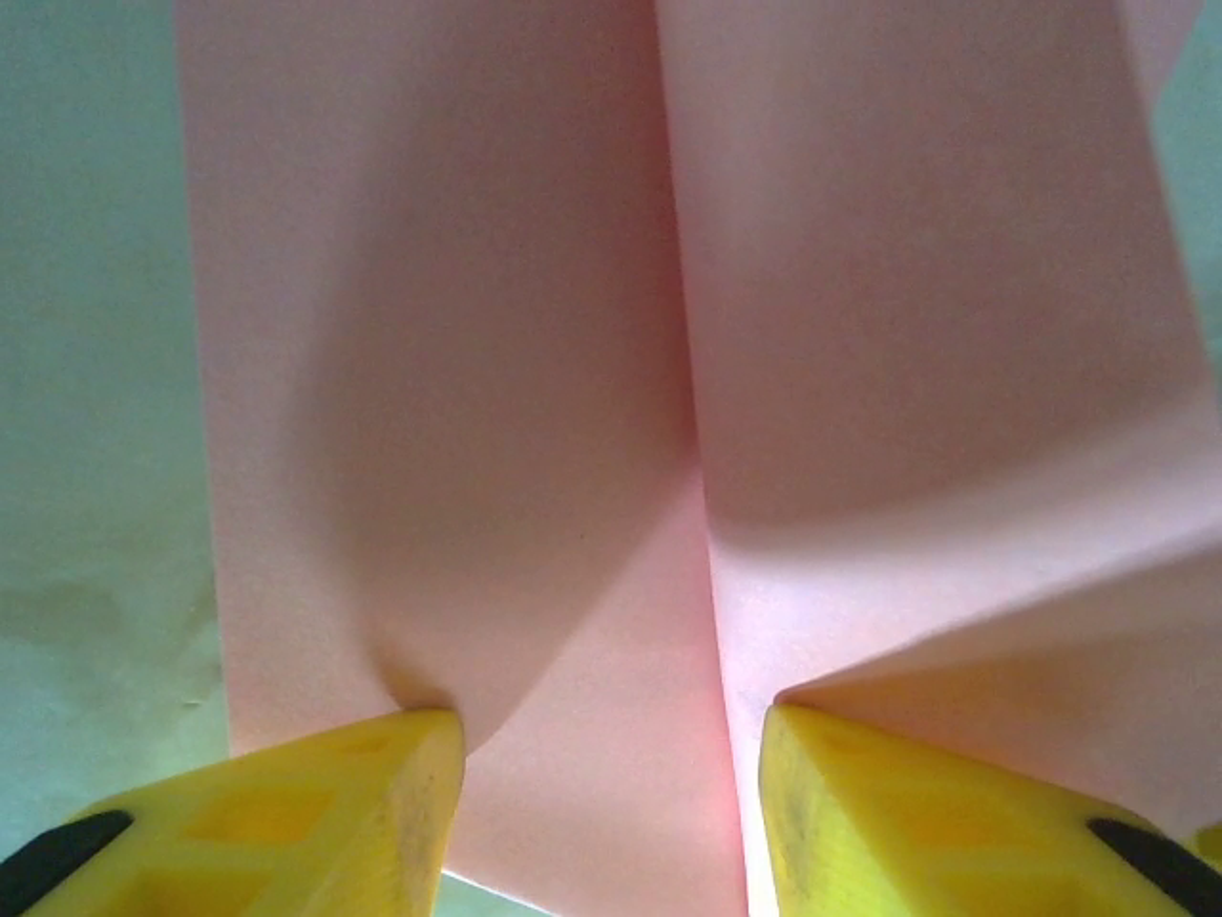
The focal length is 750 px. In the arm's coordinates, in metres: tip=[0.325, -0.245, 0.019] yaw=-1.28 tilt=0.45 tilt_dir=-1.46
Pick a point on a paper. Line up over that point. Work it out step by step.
Paper: pixel (913, 276)
Where the gripper would land: (592, 717)
Gap right in the picture ≈ 0.035 m
Gap up in the picture ≈ 0.054 m
Picture right, in the arm's axes = (cos(yaw), sin(yaw)) = (cos(-1.28), sin(-1.28)) = (0.287, -0.958)
Picture up, in the arm's axes = (-sin(yaw), cos(yaw)) = (0.958, 0.287)
Move = gap right × picture right + gap up × picture up = 0.035 × (0.287, -0.958) + 0.054 × (0.958, 0.287) = (0.062, -0.018) m
Goal = tip + move = (0.325, -0.245) + (0.062, -0.018) = (0.387, -0.263) m
Distance to move = √(0.062² + (-0.018)²) = 0.065 m
Lined up to begin with (within 0.02 m)? 0.065 ≥ 0.02, so no
